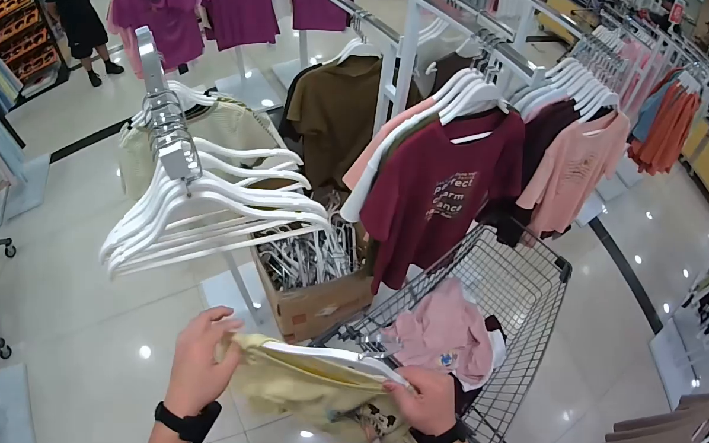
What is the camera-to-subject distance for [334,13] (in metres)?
2.08

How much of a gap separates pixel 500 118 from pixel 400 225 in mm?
345

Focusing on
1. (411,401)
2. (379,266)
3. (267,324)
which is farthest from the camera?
(267,324)

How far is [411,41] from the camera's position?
79.0cm

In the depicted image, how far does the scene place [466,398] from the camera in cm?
114.6

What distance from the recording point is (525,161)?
877mm

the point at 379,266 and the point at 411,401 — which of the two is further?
the point at 379,266

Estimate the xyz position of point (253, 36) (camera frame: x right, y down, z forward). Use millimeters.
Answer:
(-554, -1097, 1888)

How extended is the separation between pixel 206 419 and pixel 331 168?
3.601ft

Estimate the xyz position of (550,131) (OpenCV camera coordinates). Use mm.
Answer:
(504, -229, 810)

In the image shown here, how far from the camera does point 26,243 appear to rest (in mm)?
1769

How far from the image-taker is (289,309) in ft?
4.03

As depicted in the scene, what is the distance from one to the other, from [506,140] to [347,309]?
0.97 m

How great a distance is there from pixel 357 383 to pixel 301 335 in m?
1.08

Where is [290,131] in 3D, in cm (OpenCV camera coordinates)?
(-20.6, -30.3, 118.1)

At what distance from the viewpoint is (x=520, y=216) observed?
3.785 feet

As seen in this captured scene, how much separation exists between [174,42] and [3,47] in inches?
118.19

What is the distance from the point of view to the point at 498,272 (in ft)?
4.55

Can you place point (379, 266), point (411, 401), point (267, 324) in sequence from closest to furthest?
1. point (411, 401)
2. point (379, 266)
3. point (267, 324)

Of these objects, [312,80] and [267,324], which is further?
[267,324]

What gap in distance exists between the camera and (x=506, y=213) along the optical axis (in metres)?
1.17

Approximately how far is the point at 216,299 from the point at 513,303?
51.79 inches
